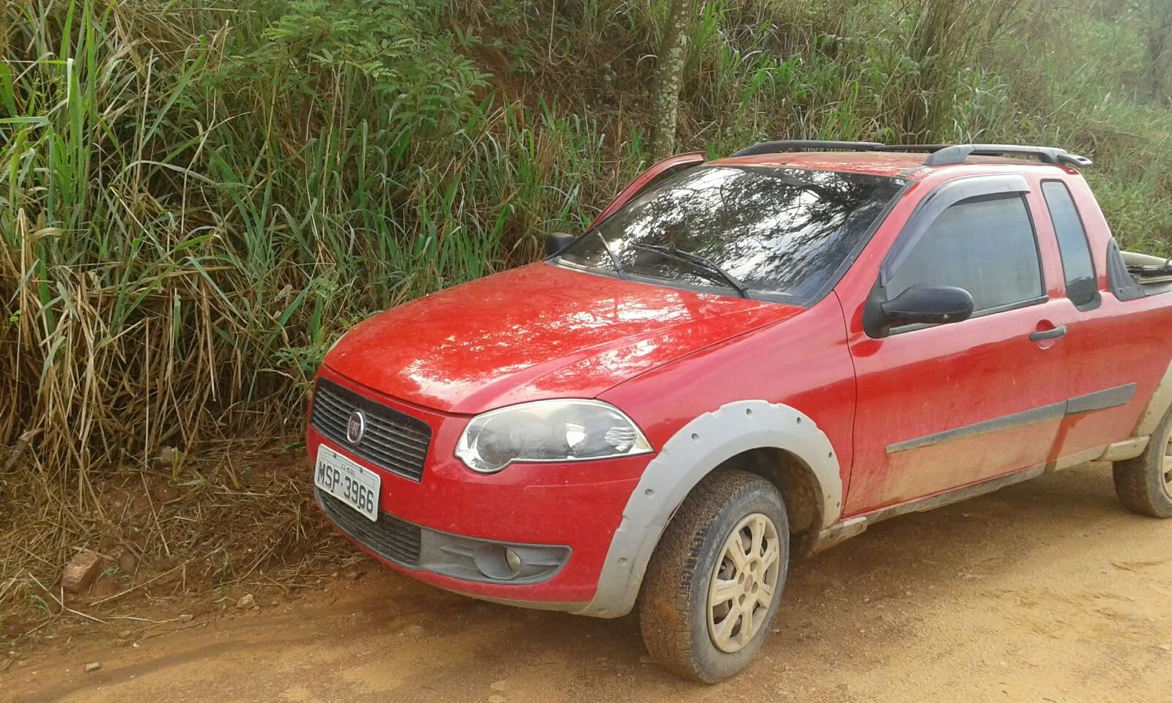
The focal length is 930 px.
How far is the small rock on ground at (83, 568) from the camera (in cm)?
331.6
